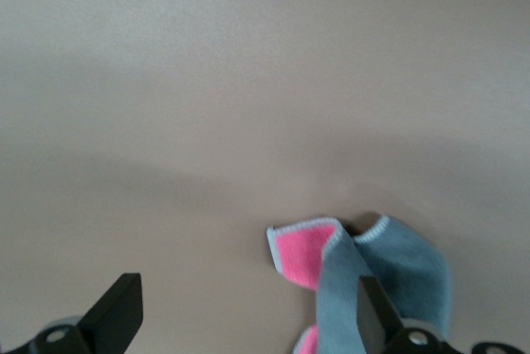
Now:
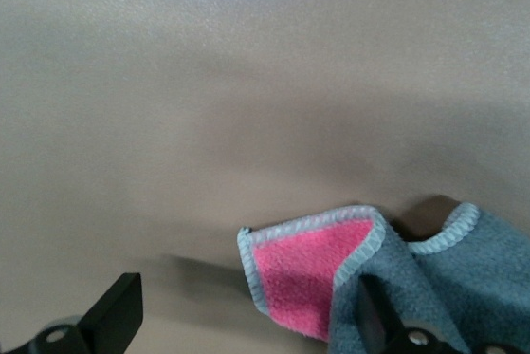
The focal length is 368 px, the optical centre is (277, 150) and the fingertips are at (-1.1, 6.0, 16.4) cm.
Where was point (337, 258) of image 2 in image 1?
[319, 246]
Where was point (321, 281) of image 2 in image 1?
[311, 255]
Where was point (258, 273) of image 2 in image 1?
[278, 252]
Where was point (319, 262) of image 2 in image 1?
[310, 247]
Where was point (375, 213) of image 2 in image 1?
[337, 221]
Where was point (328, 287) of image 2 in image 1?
[314, 258]
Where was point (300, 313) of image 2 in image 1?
[299, 274]
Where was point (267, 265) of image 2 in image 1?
[283, 247]
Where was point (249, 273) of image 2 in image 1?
[273, 252]
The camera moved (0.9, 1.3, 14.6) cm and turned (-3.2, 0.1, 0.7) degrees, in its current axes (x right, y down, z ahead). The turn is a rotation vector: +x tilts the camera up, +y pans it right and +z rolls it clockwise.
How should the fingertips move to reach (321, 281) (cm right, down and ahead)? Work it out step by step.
Same point in image 1: (311, 255)
Lens distortion: small
Corrected for the turn = (311, 255) rotated by (3.2, -0.1, -0.7) degrees = (311, 233)
Disparity in y = 233 - 281 = -48 px
Pixels from centre = 233 - 150 = 83 px
Depth = (focal length * move down - pixels from centre * move ahead) / disparity = (368 * 1.3 - 83 * 14.6) / (-48) = (478.4 - 1211.8) / (-48) = -733.4 / (-48) = 15.3 cm
Right of the camera = (x - centre x) * depth / focal length = (321 - 277) * 15.3 / 368 = 1.8 cm
Down from the camera = (y - centre y) * depth / focal length = (281 - 150) * 15.3 / 368 = 5.4 cm
Offset = (right, down, depth) - fingertips = (1.8, 5.4, 15.3) - (-1.1, 6.0, 16.4) = (2.9, -0.6, -1.1) cm
Between the fingers? maybe
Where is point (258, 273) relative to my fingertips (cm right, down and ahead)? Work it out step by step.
Same point in image 1: (278, 252)
Lens distortion: small
Corrected for the turn = (278, 252) rotated by (3.2, -0.1, -0.7) degrees = (278, 230)
Disparity in y = 230 - 273 = -43 px
Pixels from centre = 230 - 150 = 80 px
Depth = (focal length * move down - pixels from centre * move ahead) / disparity = (368 * 1.3 - 80 * 14.6) / (-43) = (478.4 - 1168) / (-43) = -689.6 / (-43) = 16.0 cm
Right of the camera = (x - centre x) * depth / focal length = (258 - 277) * 16.0 / 368 = -0.8 cm
Down from the camera = (y - centre y) * depth / focal length = (273 - 150) * 16.0 / 368 = 5.3 cm
Offset = (right, down, depth) - fingertips = (-0.8, 5.3, 16.0) - (-1.1, 6.0, 16.4) = (0.3, -0.7, -0.4) cm
Between the fingers? yes
